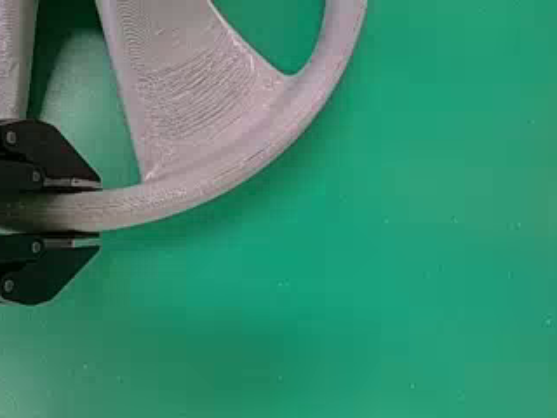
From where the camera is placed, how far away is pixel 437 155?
0.878 feet

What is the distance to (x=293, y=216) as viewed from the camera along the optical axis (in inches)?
8.78

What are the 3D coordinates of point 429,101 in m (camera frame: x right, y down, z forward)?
(0.102, -0.073, 0.266)

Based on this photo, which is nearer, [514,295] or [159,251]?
[159,251]

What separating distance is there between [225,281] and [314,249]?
57 mm

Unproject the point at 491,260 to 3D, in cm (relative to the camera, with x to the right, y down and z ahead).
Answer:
(15.7, 3.8, 28.8)

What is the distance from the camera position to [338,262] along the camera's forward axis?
234mm

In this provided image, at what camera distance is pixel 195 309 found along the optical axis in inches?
7.97

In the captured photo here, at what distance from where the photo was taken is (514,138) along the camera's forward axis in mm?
301

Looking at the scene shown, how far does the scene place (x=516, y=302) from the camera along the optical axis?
0.981 ft

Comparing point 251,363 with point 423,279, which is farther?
point 423,279

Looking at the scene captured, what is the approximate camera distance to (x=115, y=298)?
18.6 centimetres

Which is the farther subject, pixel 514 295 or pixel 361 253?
pixel 514 295

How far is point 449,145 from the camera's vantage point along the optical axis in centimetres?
27.3

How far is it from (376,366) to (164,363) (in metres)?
0.13

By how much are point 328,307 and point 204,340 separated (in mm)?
77

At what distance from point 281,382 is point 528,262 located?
0.22 meters

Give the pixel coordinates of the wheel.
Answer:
(197, 108)
